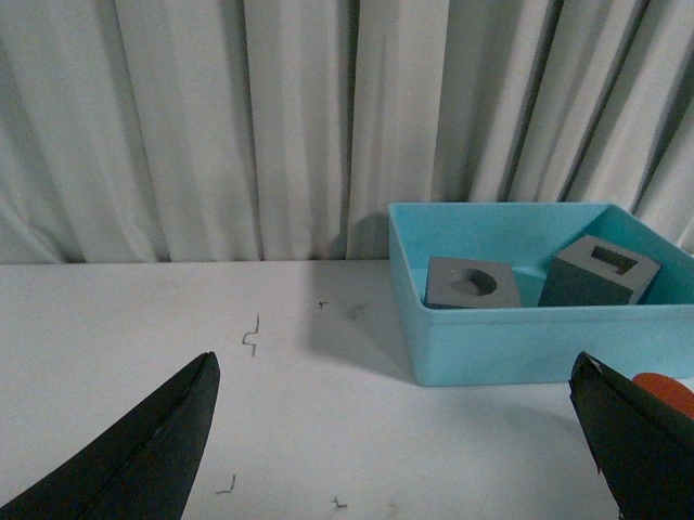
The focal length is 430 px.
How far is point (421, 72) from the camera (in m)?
0.49
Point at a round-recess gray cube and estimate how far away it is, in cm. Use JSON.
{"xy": [472, 285], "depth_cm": 46.5}
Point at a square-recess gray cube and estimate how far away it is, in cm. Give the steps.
Position in the image: (599, 269)
Opposite edges: (549, 270), (658, 270)
Size in the image = 658 − 549 = 109 px
Real size ≈ 11.5 cm
Depth = focal length × real size ÷ size in the image = 430 × 11.5 ÷ 109 = 45.4 cm
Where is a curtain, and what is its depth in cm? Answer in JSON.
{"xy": [217, 130], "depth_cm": 51.5}
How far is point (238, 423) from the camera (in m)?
0.40
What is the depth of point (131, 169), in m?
0.54
